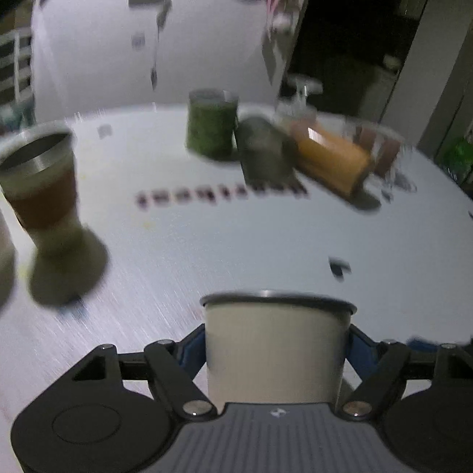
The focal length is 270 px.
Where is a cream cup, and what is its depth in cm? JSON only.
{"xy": [274, 349], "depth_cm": 10.4}
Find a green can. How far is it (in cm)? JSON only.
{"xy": [211, 124], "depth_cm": 31.3}
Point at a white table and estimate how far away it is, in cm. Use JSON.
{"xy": [387, 255], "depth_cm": 29.9}
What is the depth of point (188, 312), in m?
0.198
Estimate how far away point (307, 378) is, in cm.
10.6
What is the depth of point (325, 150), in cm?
32.8
